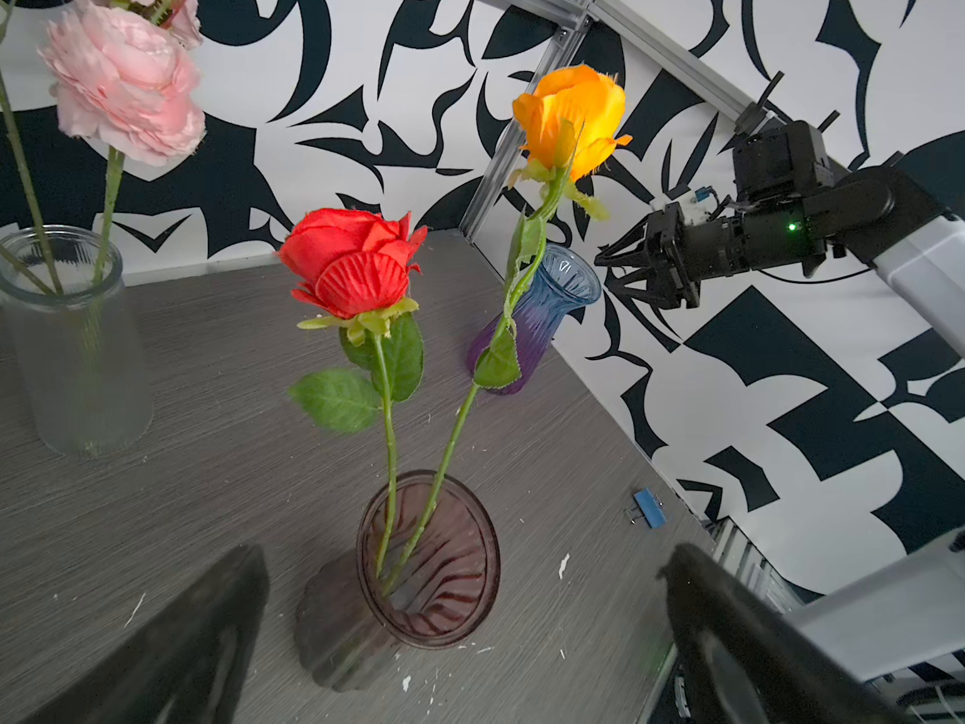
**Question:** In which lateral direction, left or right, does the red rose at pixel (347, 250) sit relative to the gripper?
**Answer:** The red rose at pixel (347, 250)? left.

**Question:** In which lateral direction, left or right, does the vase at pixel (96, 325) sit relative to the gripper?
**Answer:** The vase at pixel (96, 325)? left.

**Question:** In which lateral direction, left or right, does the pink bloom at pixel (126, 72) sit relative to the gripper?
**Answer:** The pink bloom at pixel (126, 72)? left.

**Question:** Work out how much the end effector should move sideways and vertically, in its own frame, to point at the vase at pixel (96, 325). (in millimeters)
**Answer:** In the end effector's frame, pointing the fingers straight at the vase at pixel (96, 325) calls for a shift of 270 mm to the left and 49 mm down.

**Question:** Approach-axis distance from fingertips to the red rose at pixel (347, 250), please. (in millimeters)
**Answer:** About 152 mm, forward only.

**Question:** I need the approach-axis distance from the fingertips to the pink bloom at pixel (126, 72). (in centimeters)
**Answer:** About 18.9 cm, forward only.

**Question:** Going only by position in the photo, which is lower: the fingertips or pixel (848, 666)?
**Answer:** Pixel (848, 666) is lower in the photo.

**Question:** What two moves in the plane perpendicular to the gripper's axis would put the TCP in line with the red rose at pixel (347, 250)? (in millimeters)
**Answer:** It's 56 mm to the left and 26 mm up.

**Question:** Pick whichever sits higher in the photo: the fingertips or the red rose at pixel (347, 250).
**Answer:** In the photo, the red rose at pixel (347, 250) appears higher than the fingertips.

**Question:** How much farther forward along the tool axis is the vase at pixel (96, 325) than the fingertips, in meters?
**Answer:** 0.225 m along the approach axis.

